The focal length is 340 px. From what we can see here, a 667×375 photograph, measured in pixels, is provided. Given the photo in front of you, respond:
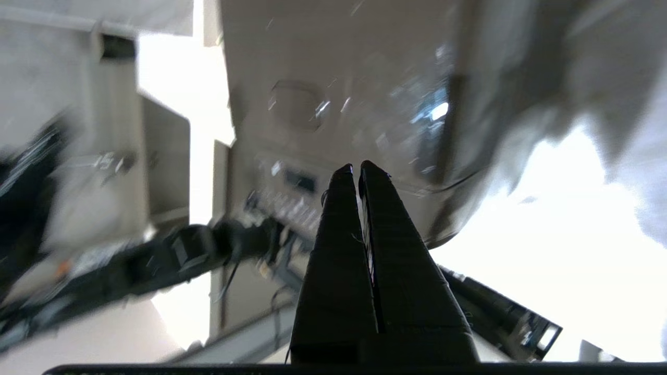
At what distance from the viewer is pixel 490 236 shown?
1.224 ft

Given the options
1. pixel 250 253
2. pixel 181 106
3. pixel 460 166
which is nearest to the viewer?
pixel 460 166

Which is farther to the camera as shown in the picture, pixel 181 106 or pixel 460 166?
pixel 181 106

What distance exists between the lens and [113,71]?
3.485 feet

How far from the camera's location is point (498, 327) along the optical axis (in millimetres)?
446

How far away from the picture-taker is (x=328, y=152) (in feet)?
0.850

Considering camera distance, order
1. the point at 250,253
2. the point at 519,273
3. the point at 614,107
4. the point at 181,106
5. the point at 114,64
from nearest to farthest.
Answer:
the point at 614,107 < the point at 519,273 < the point at 250,253 < the point at 181,106 < the point at 114,64

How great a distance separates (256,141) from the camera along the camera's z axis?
331 millimetres

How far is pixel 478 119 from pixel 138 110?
4.083 feet

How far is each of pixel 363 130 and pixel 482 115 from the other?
0.076 m

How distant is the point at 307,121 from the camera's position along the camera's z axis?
0.268 metres

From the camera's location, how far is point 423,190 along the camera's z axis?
211 millimetres

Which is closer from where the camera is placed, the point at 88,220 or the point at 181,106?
the point at 181,106

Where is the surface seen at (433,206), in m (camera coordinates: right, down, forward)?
(0.063, 0.011, 0.213)

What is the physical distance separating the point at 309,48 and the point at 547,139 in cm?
23.5

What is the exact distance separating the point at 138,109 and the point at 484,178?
4.062 feet

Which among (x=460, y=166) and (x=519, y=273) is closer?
(x=460, y=166)

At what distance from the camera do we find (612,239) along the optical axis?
0.293 m

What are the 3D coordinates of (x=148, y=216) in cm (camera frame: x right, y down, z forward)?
(-74.6, 11.3, 133.7)

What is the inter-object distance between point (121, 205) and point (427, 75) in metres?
1.363

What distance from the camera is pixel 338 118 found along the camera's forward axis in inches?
9.55

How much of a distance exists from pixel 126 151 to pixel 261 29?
112.9cm

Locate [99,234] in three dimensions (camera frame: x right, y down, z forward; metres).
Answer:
(-0.875, 0.171, 1.240)
